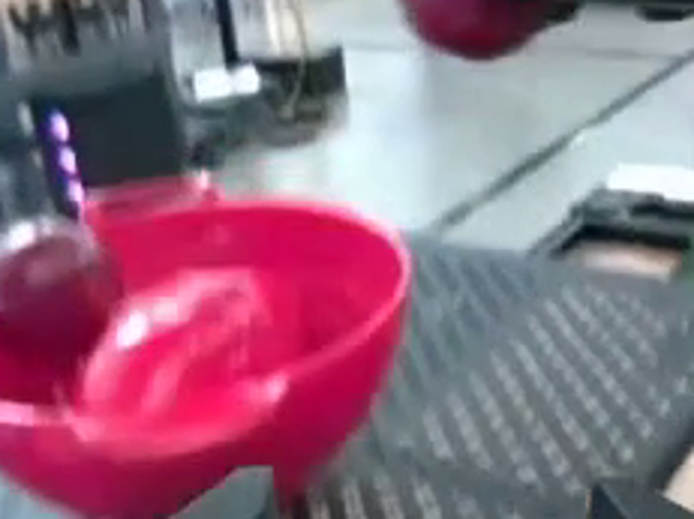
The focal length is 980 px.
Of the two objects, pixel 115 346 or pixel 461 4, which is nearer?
pixel 115 346

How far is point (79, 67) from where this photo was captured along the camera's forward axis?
3.802m

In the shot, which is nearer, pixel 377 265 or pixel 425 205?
pixel 377 265

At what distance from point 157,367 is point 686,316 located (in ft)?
0.780

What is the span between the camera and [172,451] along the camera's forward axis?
0.757 feet

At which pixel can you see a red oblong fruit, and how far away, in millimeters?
[172, 343], 268 millimeters

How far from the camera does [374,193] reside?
12.739ft

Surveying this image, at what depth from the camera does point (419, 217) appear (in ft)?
11.732

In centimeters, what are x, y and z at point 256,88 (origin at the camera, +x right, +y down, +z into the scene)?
(-47.3, -88.2, 522.4)

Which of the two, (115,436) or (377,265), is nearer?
(115,436)

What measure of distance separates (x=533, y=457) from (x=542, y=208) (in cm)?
327.0

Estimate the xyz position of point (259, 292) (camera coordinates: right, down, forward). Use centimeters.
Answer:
(-2.7, 1.1, 30.3)

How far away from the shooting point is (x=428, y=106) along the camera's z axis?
16.444 ft

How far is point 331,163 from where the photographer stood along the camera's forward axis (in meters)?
4.337

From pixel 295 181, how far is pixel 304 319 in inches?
150.28

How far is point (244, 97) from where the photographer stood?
5189 mm

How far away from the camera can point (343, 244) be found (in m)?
0.339

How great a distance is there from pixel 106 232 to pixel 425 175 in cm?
368.2
